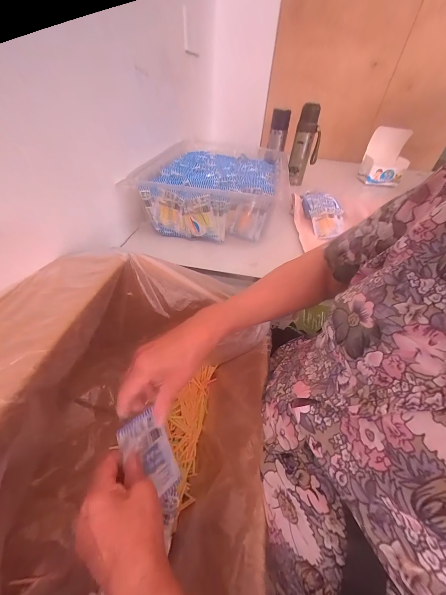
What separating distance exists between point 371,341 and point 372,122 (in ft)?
5.481

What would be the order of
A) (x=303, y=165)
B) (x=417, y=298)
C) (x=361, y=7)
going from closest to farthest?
(x=417, y=298), (x=303, y=165), (x=361, y=7)

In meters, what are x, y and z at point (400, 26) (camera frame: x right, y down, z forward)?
(0.846, -1.292, 1.122)

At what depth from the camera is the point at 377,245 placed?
0.823 feet

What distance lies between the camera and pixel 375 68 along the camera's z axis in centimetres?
118.0

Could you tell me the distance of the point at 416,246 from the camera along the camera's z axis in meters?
0.186

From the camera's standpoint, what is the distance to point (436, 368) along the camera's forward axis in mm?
143

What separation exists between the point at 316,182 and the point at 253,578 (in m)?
1.582

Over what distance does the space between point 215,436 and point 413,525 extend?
10.77 inches

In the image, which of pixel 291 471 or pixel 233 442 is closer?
pixel 291 471

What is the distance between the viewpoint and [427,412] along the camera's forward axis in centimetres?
13.9

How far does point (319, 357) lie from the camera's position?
265mm

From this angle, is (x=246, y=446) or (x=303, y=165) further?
(x=303, y=165)

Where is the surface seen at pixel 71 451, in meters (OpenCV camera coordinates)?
(-0.238, 0.242, 0.370)

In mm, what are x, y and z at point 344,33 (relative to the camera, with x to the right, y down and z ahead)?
(544, -1176, 1047)

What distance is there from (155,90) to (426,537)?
0.877 meters

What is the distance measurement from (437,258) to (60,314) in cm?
34.5

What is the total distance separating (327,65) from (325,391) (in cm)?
149.8

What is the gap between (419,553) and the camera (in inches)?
4.75

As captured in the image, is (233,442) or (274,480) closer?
(274,480)

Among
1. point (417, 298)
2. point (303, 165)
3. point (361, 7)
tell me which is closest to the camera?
point (417, 298)

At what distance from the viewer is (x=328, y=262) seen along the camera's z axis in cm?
30.8

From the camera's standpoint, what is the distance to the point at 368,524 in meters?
0.144
